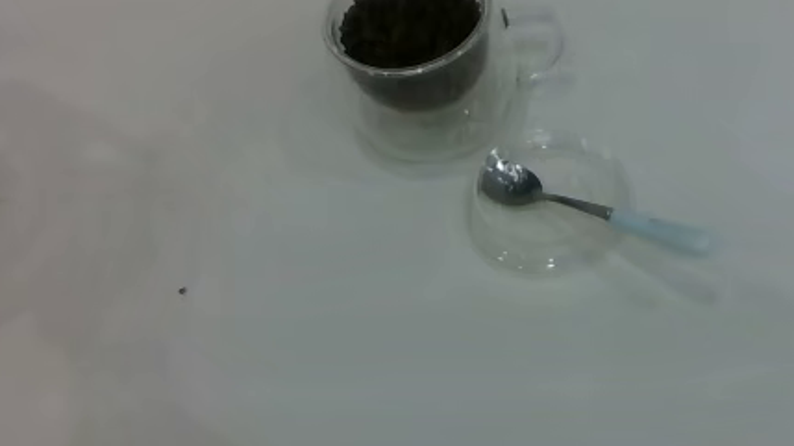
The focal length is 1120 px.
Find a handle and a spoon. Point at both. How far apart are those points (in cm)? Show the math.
Handle: at (682, 237), depth: about 56.0 cm
Spoon: at (513, 185), depth: about 59.0 cm
Difference in the image plane: about 8.9 cm
Depth difference = 59.0 - 56.0 = 3.0 cm
Total distance = sqrt(difference in the image plane^2 + depth difference^2) = sqrt(8.9^2 + 3.0^2) = 9.4 cm
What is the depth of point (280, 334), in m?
0.561
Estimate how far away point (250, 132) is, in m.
0.634
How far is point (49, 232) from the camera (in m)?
0.612
